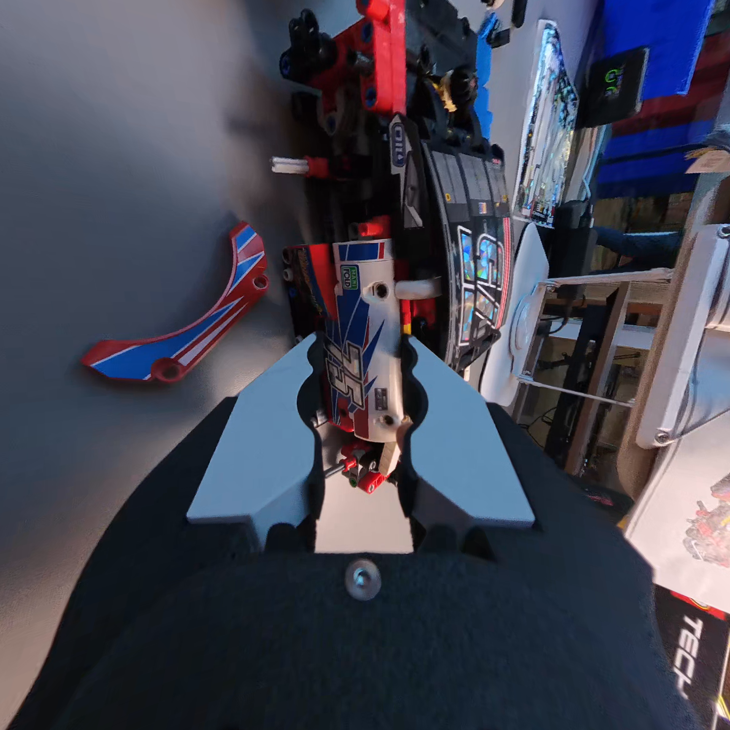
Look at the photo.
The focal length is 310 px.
Input: Is point [668, 615] more than 70 cm from where the picture was taken? Return a boolean.
Output: false
Input: Give me the difference in range between point [317, 55] and point [262, 435], the first being farther.
Output: 2.2 cm
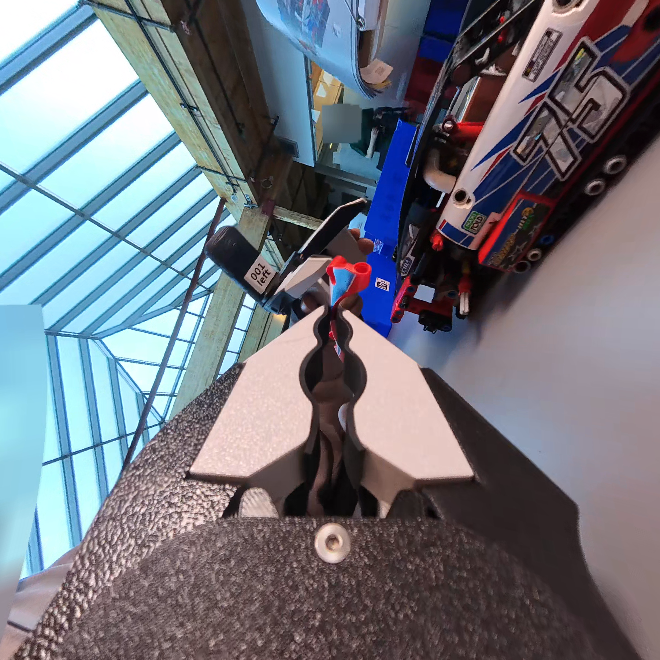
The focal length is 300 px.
Input: Is point [71, 625] more than 7.3 cm from where the picture was taken? Return a boolean.
Output: false
Input: Give me the difference in range between point [487, 278] and point [246, 434], the first being farther.
Output: 11.2 cm
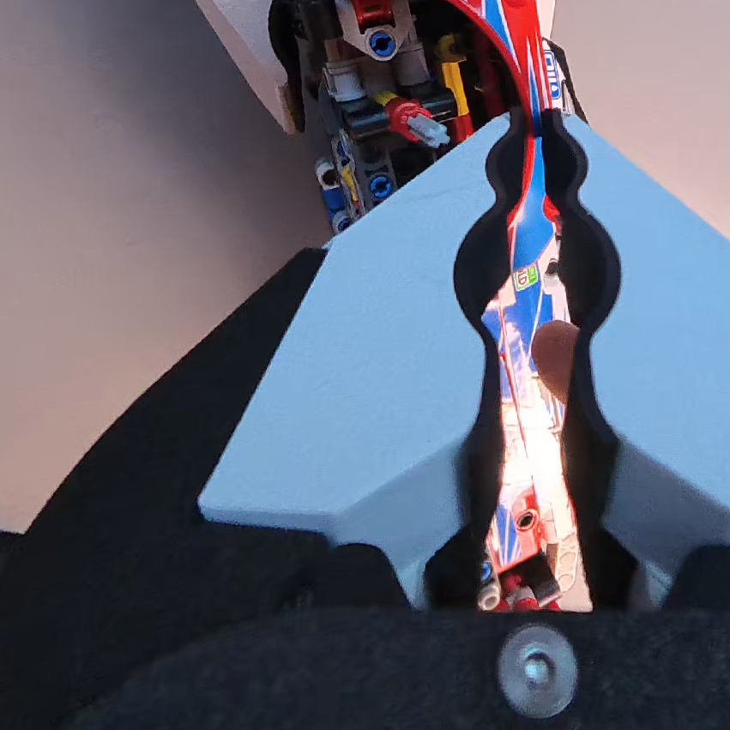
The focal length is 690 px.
Input: Is point [654, 535] more than 16 cm from where the picture was taken? Return a boolean.
Output: false
Input: Give me the difference in range between point [141, 282] and point [657, 288], the first being farther.
Output: 19.3 cm
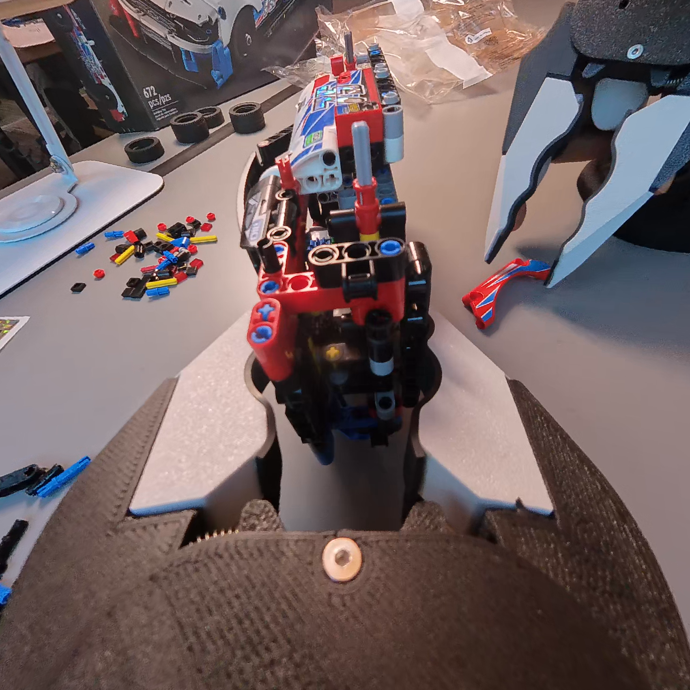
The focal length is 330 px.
Input: Is point [326, 291] more than 19 cm from where the picture was taken? Return a boolean.
Output: false
